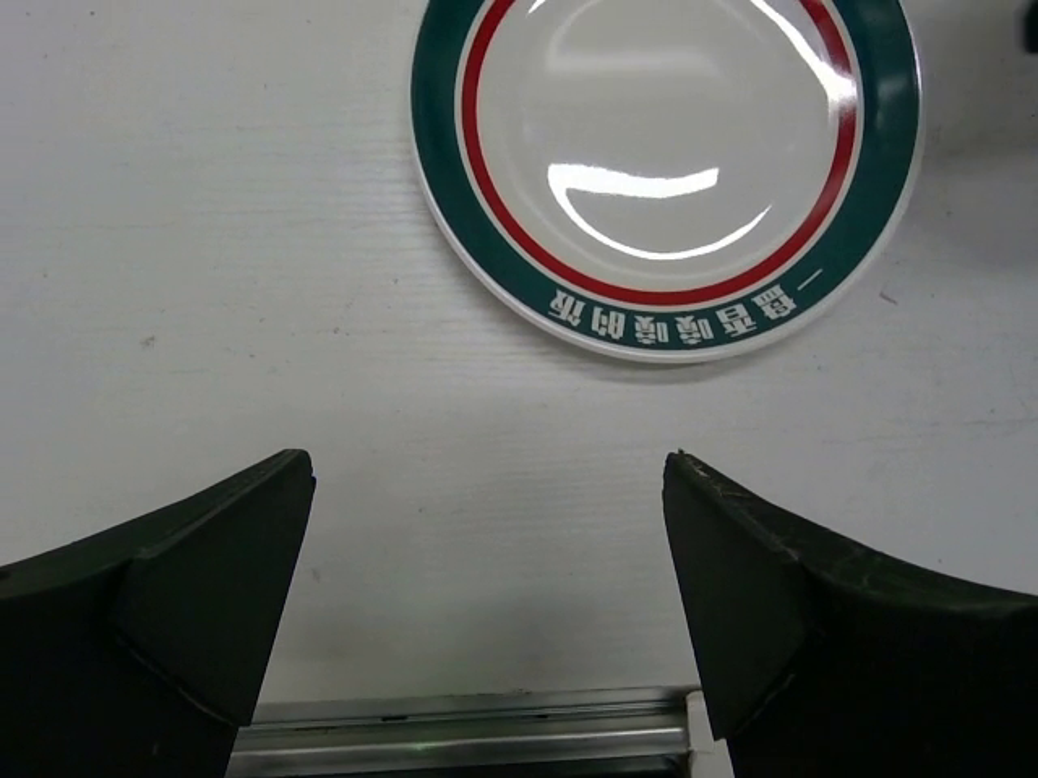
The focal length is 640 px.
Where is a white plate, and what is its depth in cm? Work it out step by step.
Position in the image: (669, 177)
Edges: (424, 181), (912, 181)
Size in the image = 912 - 424 = 488 px
Real size ≈ 17.2 cm
Distance = focal length · real size / size in the image = 640 · 17.2 / 488 = 22.6 cm
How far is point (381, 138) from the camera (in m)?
0.231
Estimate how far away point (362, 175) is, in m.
0.231
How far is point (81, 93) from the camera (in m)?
0.229
